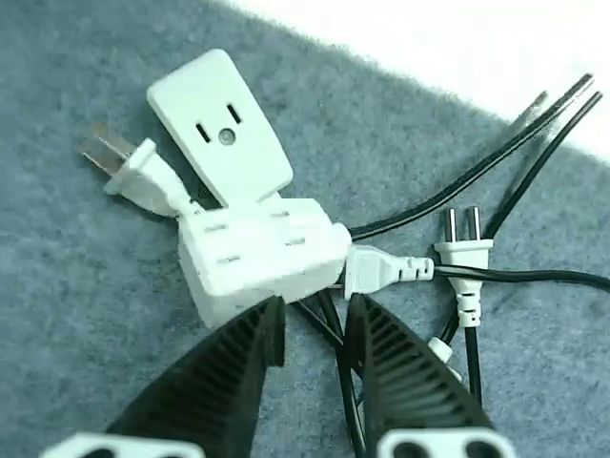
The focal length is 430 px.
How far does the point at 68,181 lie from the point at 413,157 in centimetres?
14.0

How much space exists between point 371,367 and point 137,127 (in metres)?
0.121

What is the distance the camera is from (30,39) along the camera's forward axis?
0.144m

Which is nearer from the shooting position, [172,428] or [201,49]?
[172,428]

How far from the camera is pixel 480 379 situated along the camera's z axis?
231 mm

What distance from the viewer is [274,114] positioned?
0.567 ft

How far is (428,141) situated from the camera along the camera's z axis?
19.5 centimetres

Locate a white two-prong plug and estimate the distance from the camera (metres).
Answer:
(134, 173), 0.152 metres

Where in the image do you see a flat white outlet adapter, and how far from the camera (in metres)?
(220, 129), 0.151 metres

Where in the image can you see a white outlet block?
[255, 257]

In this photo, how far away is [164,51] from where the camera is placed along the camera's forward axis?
157 millimetres

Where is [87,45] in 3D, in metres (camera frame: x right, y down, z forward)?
(-0.080, -0.064, 0.149)

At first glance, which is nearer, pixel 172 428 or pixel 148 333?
pixel 172 428

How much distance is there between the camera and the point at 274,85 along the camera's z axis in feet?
0.560

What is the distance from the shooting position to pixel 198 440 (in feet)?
0.259

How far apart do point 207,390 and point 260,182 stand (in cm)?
8.7

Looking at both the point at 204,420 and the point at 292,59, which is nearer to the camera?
the point at 204,420

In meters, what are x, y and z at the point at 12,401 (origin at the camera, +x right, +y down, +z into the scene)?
(-0.118, 0.066, 0.165)

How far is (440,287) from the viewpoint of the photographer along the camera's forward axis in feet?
0.698

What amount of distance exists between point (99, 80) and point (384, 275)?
135mm
